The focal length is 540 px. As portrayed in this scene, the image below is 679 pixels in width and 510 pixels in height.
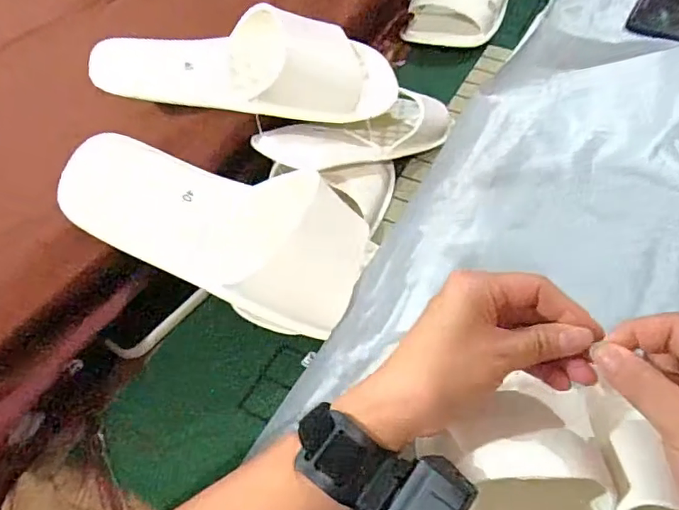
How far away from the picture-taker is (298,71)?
0.418 m

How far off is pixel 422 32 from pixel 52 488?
617 millimetres

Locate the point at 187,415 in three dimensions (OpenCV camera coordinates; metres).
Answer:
(-0.108, 0.114, 0.386)

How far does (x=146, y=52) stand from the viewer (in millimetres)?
440

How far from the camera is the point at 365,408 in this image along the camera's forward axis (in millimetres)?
290

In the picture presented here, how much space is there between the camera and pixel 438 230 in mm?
477

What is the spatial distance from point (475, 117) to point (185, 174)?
32.5 centimetres

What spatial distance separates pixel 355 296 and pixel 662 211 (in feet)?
1.027

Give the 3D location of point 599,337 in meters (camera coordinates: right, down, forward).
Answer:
(0.144, 0.045, 0.301)

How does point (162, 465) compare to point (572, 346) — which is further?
point (162, 465)

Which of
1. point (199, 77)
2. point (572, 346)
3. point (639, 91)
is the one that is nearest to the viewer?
point (572, 346)

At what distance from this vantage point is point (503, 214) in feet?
1.661

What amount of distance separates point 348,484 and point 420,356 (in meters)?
0.076

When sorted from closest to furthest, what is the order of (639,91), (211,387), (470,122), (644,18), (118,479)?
(118,479), (211,387), (470,122), (639,91), (644,18)

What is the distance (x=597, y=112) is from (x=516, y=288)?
39.1cm

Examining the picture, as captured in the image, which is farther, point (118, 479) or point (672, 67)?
point (672, 67)

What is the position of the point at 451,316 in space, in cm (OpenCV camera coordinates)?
(6.2, 3.4, 30.2)

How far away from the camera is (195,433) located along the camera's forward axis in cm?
37.7

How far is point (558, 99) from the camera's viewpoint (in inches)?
24.28

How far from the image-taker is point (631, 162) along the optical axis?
1.807ft

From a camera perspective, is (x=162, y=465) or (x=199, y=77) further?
(x=199, y=77)

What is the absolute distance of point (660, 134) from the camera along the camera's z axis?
22.68 inches

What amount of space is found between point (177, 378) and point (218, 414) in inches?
1.70
